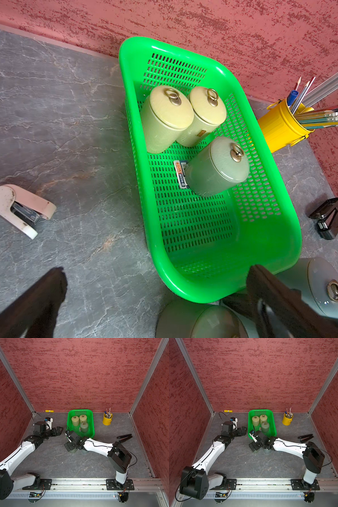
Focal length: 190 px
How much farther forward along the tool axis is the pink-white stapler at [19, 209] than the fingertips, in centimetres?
About 11.6cm
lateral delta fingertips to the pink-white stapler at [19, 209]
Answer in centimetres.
Left by 16.1cm
